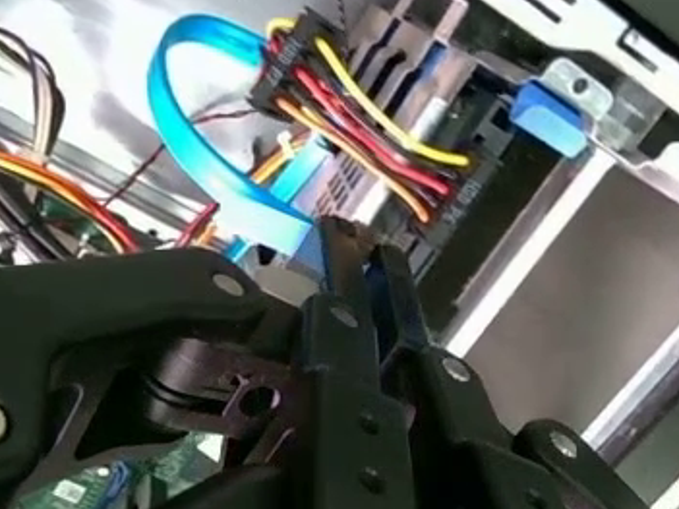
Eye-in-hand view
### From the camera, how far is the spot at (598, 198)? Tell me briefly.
Looks like 0.285 m.

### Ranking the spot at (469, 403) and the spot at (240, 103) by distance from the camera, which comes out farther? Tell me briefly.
Probably the spot at (240, 103).

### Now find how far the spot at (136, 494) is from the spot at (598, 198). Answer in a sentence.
My estimate is 0.232 m.

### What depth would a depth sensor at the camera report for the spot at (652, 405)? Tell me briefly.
Depth: 0.194 m.

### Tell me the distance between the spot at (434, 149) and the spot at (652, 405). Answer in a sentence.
They're about 0.085 m apart.

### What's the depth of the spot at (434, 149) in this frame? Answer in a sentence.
It's 0.184 m away.

